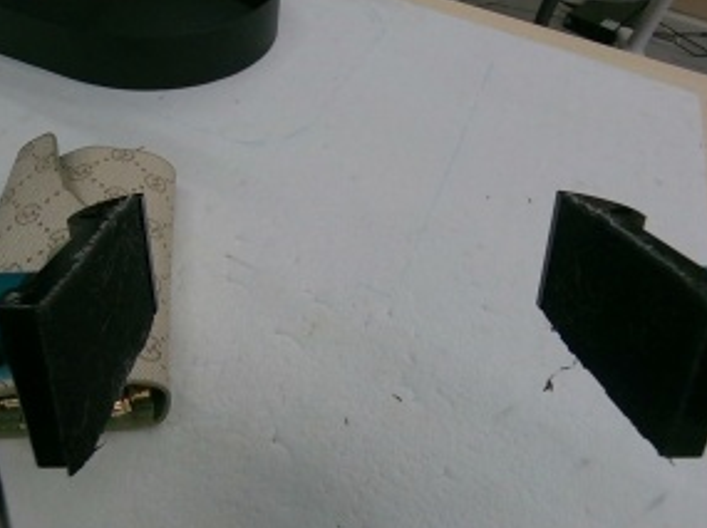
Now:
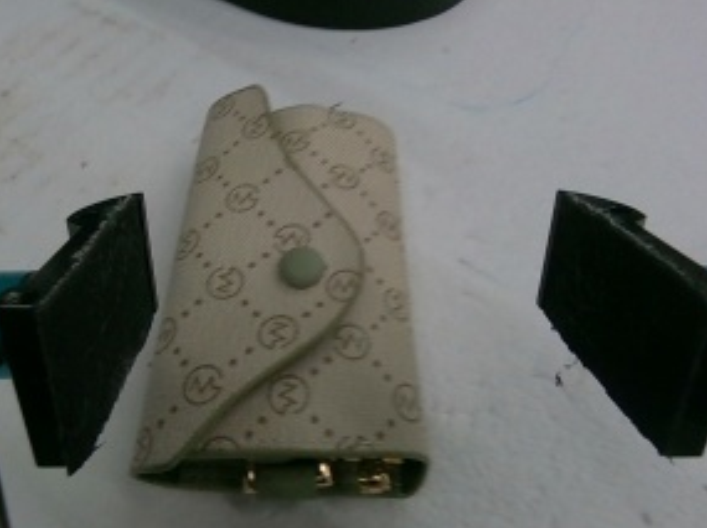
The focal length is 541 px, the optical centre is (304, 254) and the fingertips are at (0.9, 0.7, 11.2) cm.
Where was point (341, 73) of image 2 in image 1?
[147, 123]
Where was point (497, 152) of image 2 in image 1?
[268, 175]
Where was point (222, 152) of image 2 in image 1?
[18, 183]
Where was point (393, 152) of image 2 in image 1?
[167, 177]
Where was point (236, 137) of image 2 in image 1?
[30, 172]
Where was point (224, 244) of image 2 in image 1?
[10, 247]
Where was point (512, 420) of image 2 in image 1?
[253, 365]
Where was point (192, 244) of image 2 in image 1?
out of view
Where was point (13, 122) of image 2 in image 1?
out of view
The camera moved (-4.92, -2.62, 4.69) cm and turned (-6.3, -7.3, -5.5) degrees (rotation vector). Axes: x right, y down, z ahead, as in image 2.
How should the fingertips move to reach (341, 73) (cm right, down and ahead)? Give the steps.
In image 1: (147, 123)
Lens distortion: small
Corrected for the turn = (147, 123) rotated by (6.3, 7.3, 5.5) degrees = (231, 51)
Shift in x = 231 - 341 = -110 px
Pixels from centre = 231 - 304 = -73 px
Depth = (focal length * move right - pixels from centre * move ahead) / shift = (541 * (-4.92) - (-73) * 4.69) / (-110) = (-2661.72 - (-342.37)) / (-110) = -2319.35 / (-110) = 21.1 cm
Right of the camera = (x - centre x) * depth / focal length = (341 - 304) * 21.1 / 541 = 1.4 cm
Down from the camera = (y - centre y) * depth / focal length = (73 - 254) * 21.1 / 541 = -7.1 cm
Offset = (right, down, depth) - fingertips = (1.4, -7.1, 21.1) - (0.9, 0.7, 11.2) = (0.5, -7.8, 9.9) cm
Would the fingertips close on that exact spot? no
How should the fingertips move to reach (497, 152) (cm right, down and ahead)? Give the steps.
In image 1: (268, 175)
Lens distortion: small
Corrected for the turn = (268, 175) rotated by (6.3, 7.3, 5.5) degrees = (348, 113)
Shift in x = 348 - 497 = -149 px
Pixels from centre = 348 - 304 = 44 px
Depth = (focal length * move right - pixels from centre * move ahead) / shift = (541 * (-4.92) - 44 * 4.69) / (-149) = (-2661.72 - 206.36) / (-149) = -2868.08 / (-149) = 19.2 cm
Right of the camera = (x - centre x) * depth / focal length = (497 - 304) * 19.2 / 541 = 6.8 cm
Down from the camera = (y - centre y) * depth / focal length = (152 - 254) * 19.2 / 541 = -3.6 cm
Offset = (right, down, depth) - fingertips = (6.8, -3.6, 19.2) - (0.9, 0.7, 11.2) = (5.9, -4.3, 8.0) cm
Would the fingertips close on that exact spot? no
